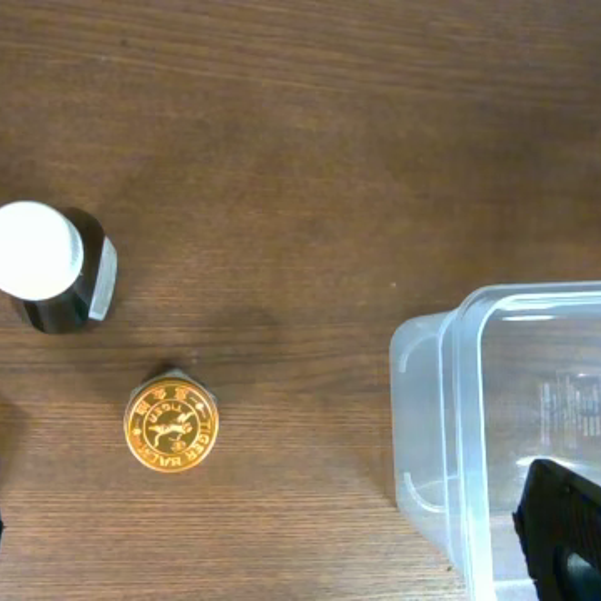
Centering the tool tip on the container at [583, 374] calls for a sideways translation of nineteen centimetres to the right.
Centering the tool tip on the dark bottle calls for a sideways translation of seven centimetres to the left.
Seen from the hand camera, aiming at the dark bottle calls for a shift up.
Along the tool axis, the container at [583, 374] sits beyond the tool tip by twenty centimetres.
